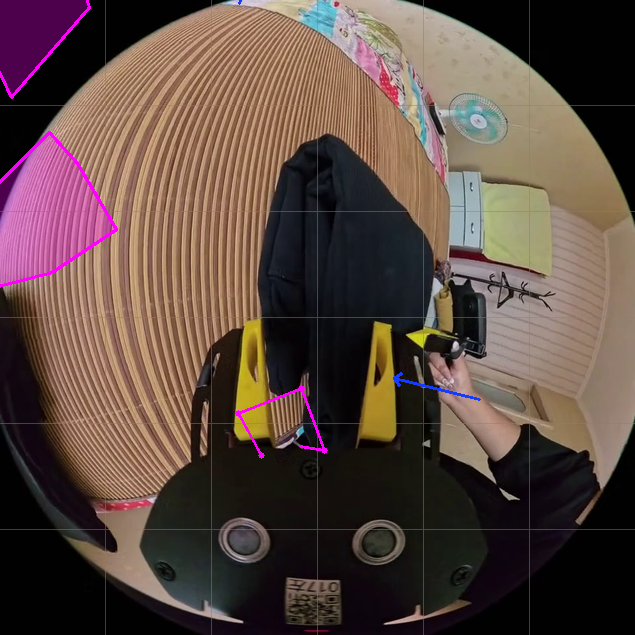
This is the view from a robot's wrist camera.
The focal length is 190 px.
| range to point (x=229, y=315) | 8.4 in |
